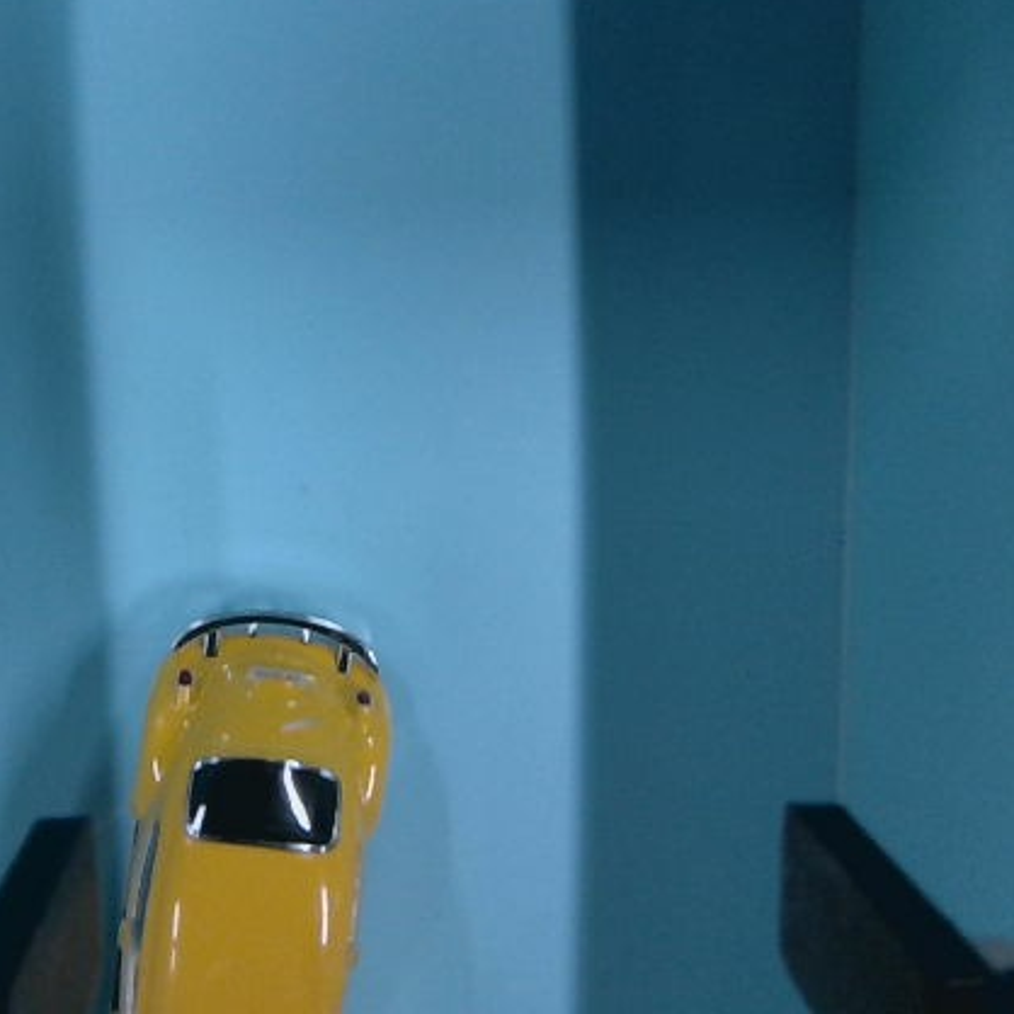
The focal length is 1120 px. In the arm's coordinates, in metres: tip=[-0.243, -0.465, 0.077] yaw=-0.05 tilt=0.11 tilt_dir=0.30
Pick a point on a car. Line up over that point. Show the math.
Car: at (258, 794)
Spot straight below the gripper: (379, 719)
Gap right in the image ~ -0.024 m
Gap up in the image ~ -0.007 m
Image right, in the arm's axes = (cos(yaw), sin(yaw)) = (cos(-0.05), sin(-0.05)) = (0.999, -0.050)
Image up, in the arm's axes = (-sin(yaw), cos(yaw)) = (0.050, 0.999)
Move = gap right * image right + gap up * image up = -0.024 * (0.999, -0.050) + (-0.007) * (0.050, 0.999) = (-0.024, -0.006) m
Goal = tip + move = (-0.243, -0.465) + (-0.024, -0.006) = (-0.267, -0.471) m
Length of the move = sqrt((-0.024)**2 + (-0.006)**2) = 0.025 m
Already lined up (within 0.02 m)? 0.025 >= 0.02, so no
